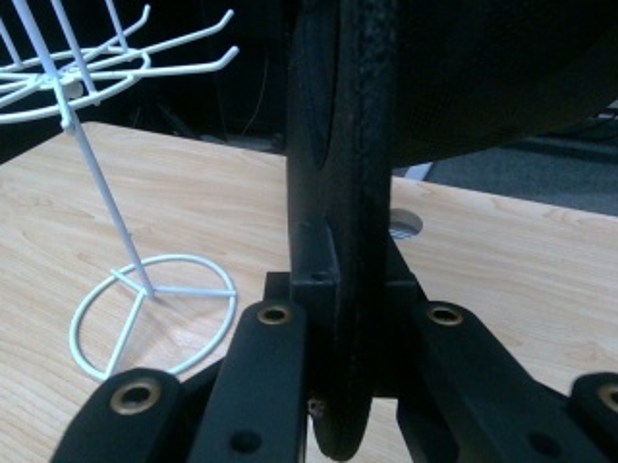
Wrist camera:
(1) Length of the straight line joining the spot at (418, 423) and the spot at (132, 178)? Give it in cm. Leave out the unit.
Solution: 52.5
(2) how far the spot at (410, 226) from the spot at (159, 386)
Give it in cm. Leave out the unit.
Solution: 38.6
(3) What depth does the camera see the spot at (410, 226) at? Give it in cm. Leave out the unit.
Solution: 42.4
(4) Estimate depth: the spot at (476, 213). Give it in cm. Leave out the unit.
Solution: 43.7
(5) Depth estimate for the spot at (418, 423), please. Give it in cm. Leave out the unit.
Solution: 7.6
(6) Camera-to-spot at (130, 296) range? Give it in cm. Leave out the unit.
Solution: 36.8
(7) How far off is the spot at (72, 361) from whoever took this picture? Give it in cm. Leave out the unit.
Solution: 31.7
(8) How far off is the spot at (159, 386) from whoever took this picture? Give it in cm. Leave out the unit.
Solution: 5.9
